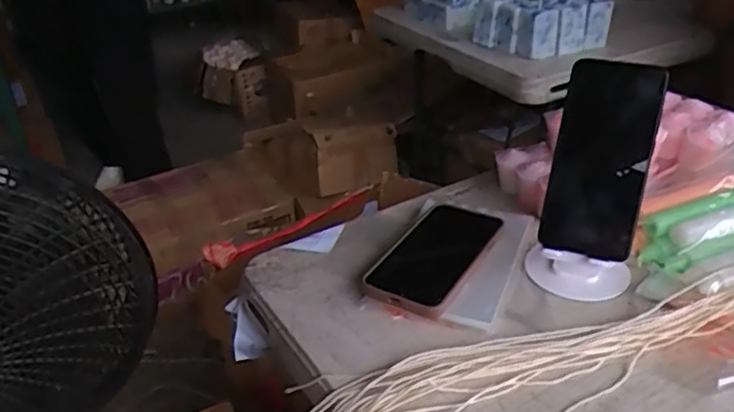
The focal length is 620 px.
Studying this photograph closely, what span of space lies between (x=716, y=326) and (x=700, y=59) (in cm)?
93.1

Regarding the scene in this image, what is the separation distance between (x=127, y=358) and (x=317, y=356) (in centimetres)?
36.4

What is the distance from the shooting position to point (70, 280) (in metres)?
0.664

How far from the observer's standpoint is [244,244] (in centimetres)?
95.5

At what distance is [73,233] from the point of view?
0.648m

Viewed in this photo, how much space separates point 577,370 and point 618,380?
0.100 ft

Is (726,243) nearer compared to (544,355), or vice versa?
(544,355)

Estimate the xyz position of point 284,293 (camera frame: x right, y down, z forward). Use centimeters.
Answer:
(-7.8, 8.3, 59.1)

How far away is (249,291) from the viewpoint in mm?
604

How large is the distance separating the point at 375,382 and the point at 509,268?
0.194m

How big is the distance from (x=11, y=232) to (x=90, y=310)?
0.422 ft

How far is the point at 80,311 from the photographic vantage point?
0.680 m

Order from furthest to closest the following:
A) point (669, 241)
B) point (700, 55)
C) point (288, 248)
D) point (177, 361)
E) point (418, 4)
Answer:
point (177, 361) → point (418, 4) → point (700, 55) → point (288, 248) → point (669, 241)

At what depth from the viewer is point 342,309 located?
562 millimetres

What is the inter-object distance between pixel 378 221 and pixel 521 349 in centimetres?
23.7

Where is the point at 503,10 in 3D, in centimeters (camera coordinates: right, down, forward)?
(25.5, -36.4, 116.3)

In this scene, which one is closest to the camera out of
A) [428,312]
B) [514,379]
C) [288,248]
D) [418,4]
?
[514,379]

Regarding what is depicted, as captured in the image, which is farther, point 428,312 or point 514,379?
point 428,312

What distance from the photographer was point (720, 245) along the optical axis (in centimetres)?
57.3

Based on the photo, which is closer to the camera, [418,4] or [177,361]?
[418,4]

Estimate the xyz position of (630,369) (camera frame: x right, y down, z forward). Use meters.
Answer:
(0.206, 0.127, 0.486)

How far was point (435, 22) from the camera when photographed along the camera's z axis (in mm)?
1345

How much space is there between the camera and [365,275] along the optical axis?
0.572 m
